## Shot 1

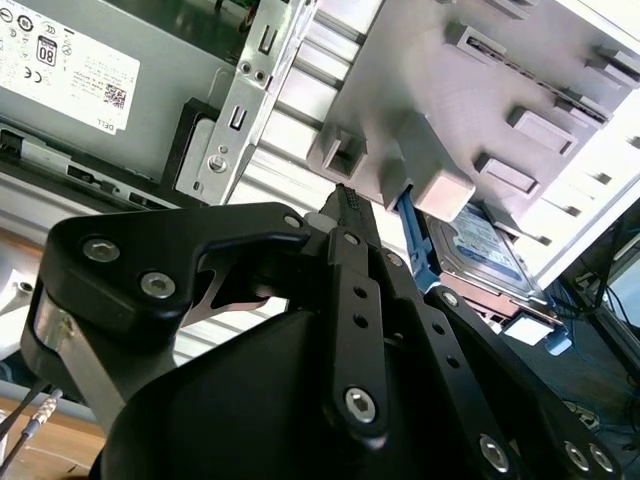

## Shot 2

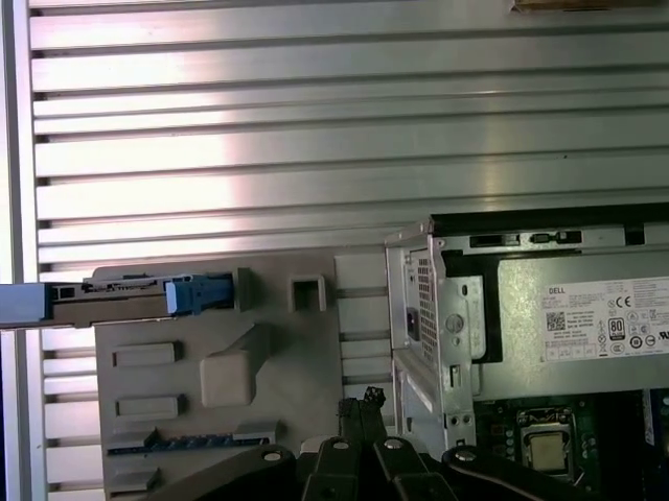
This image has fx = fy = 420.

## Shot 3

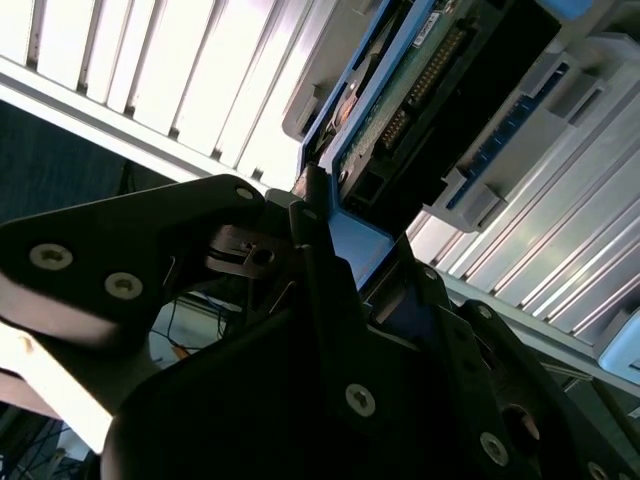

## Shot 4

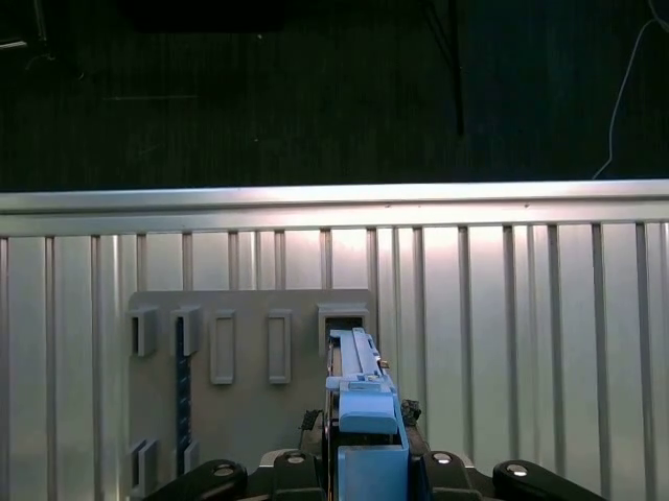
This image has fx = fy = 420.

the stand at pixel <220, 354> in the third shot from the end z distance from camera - 23.8 cm
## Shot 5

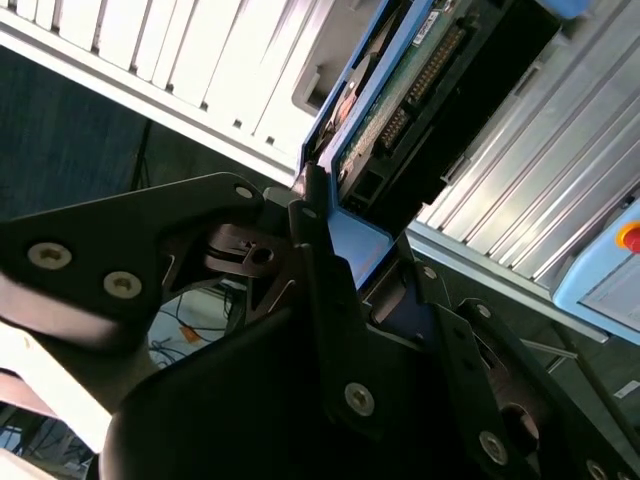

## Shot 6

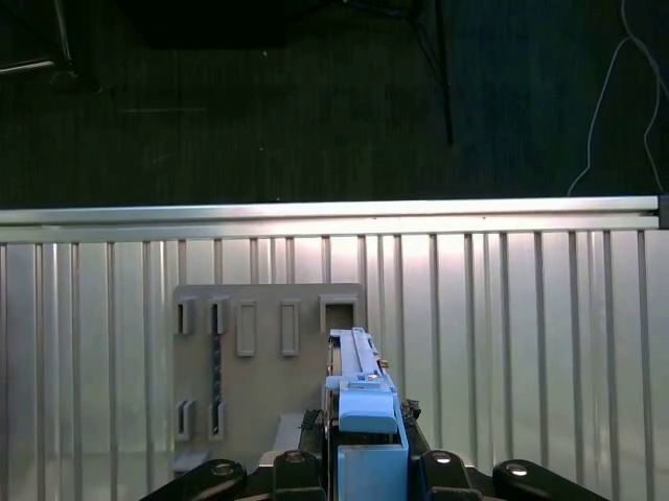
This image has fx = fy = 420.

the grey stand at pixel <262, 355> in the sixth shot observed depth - 44.4 cm
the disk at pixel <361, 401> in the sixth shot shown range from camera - 13.6 cm
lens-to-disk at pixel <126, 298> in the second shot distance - 22.4 cm
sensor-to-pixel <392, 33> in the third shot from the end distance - 118.8 cm
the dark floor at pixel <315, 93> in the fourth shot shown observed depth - 118.1 cm
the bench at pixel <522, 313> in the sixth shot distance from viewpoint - 46.2 cm
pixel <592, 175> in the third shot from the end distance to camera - 120.1 cm
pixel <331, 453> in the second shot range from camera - 10.8 cm
